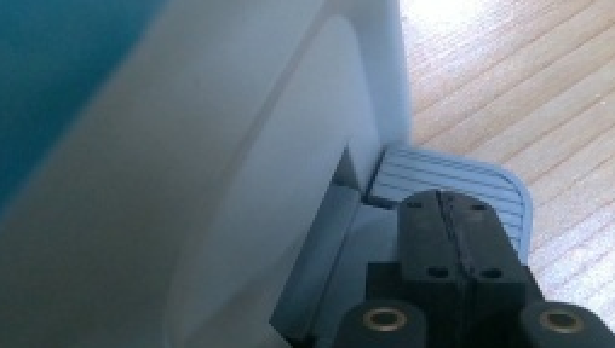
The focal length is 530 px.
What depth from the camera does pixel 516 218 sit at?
0.124m

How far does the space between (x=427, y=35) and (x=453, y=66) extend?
0.059ft

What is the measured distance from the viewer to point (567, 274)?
0.117m

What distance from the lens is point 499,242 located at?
83mm

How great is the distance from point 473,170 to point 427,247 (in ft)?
0.163

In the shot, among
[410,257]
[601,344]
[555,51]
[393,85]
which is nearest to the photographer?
[601,344]

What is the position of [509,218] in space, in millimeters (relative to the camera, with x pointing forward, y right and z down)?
(124, 50, 11)

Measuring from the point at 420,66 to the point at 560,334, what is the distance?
0.398ft

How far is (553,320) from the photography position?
66mm

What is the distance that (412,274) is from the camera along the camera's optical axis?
0.076 m

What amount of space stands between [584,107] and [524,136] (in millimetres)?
20

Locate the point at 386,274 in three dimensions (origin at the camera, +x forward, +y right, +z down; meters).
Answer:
(0.083, 0.013, 0.016)

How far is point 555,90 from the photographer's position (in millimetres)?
149

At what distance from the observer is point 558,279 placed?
0.116m

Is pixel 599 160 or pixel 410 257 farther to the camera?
pixel 599 160

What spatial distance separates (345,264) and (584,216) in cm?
6.5

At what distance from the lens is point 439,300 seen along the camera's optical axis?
0.074 meters

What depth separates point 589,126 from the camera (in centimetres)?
13.9

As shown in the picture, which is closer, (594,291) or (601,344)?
(601,344)

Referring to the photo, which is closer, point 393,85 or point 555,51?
point 393,85

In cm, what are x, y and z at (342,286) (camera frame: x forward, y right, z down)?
(10.4, 0.7, 2.2)

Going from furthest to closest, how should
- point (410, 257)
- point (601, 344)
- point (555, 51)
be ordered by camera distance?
point (555, 51) > point (410, 257) > point (601, 344)

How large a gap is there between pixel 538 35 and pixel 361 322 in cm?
13.4
